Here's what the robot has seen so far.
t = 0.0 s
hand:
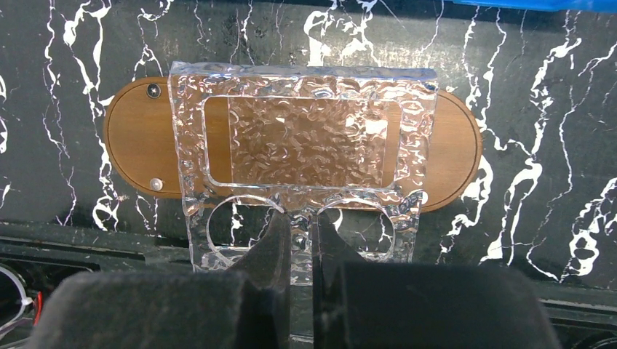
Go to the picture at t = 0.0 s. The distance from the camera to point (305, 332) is 320mm.
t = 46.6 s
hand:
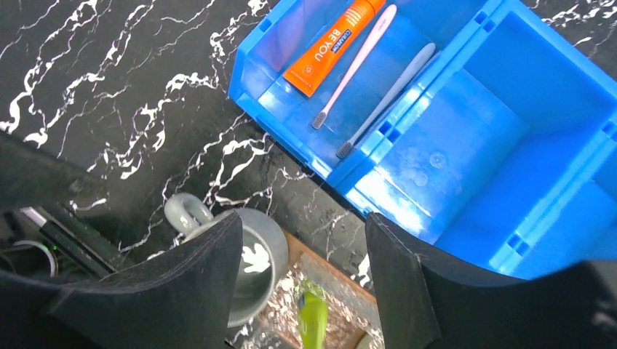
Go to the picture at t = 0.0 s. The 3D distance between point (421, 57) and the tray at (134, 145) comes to 250mm.
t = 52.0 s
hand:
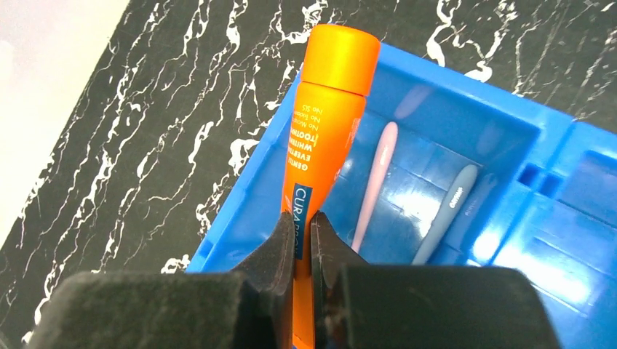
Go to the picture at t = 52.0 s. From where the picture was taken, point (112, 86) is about 406mm away.
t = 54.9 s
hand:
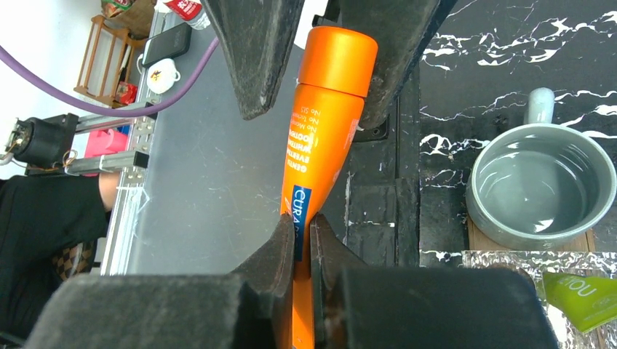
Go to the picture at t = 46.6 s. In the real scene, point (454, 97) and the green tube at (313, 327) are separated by 318mm, point to point.
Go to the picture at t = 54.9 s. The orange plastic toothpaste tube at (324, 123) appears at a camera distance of 119mm.
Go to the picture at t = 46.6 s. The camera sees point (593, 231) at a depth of 388mm.
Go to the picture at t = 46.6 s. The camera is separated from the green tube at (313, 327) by 229mm.
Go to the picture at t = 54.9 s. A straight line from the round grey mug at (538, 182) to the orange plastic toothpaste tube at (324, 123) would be 289mm long.
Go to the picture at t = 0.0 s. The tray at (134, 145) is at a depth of 265mm.
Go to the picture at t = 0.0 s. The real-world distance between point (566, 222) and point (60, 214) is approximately 482mm.
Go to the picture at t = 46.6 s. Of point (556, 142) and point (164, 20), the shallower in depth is point (556, 142).
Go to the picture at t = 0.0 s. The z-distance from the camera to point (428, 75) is 117mm.
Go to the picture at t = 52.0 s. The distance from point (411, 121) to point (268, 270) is 222mm.
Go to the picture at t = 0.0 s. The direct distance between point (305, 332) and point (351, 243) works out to 107mm.
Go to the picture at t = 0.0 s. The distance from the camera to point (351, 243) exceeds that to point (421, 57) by 41mm.
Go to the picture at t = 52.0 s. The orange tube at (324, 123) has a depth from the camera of 119mm.
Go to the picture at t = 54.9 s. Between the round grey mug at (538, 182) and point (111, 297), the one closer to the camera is point (111, 297).
